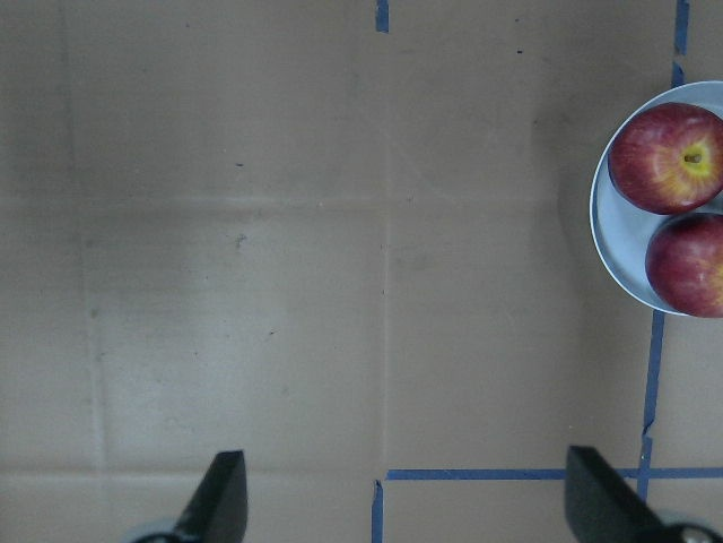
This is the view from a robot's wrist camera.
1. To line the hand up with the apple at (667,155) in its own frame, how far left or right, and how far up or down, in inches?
right 7.6 inches, up 4.6 inches
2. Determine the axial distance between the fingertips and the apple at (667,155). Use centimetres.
21.1 centimetres
